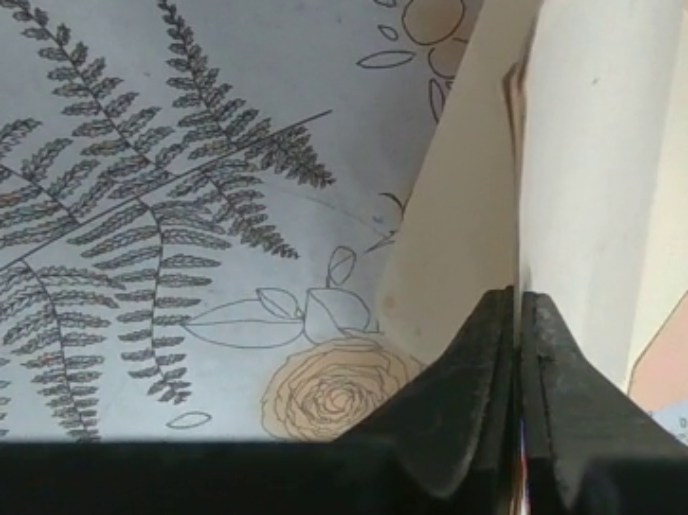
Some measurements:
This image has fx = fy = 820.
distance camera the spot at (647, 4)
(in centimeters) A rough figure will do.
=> It's roughly 15 centimeters from the lens.
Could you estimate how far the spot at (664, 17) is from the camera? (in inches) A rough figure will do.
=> Depth: 6 inches.
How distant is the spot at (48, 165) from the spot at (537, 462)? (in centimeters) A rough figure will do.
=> Looks like 12 centimeters.
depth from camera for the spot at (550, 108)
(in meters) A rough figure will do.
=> The camera is 0.15 meters from the spot at (550, 108).
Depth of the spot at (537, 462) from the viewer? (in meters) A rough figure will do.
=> About 0.07 meters from the camera.
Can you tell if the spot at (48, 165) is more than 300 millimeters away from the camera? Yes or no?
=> no
